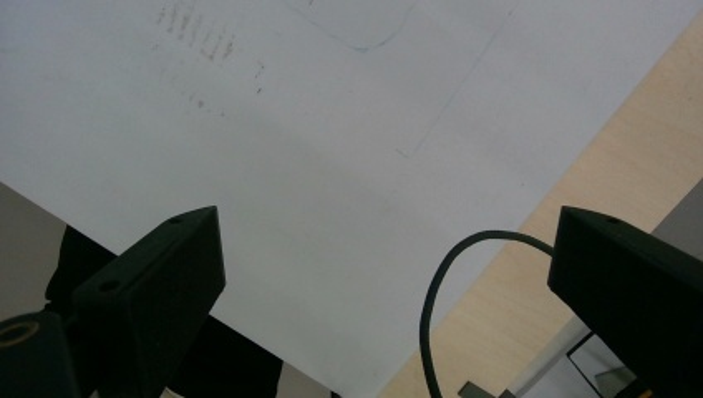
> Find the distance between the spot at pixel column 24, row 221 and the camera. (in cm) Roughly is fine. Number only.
124
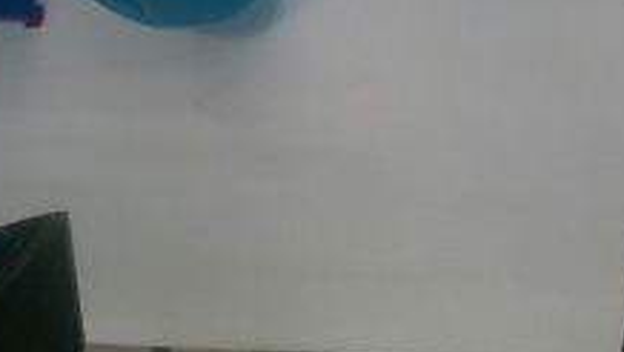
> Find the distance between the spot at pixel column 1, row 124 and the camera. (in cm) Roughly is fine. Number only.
26
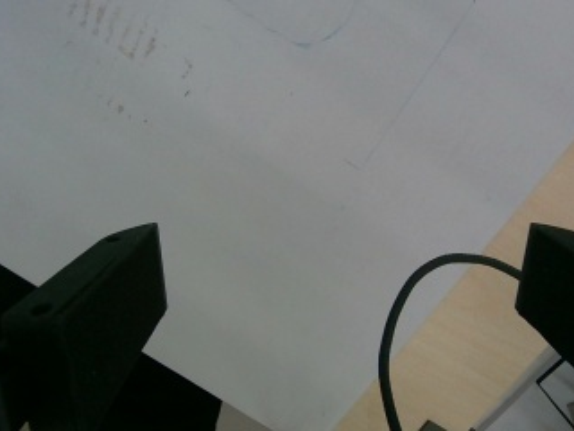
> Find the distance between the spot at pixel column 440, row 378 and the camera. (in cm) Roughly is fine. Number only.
37
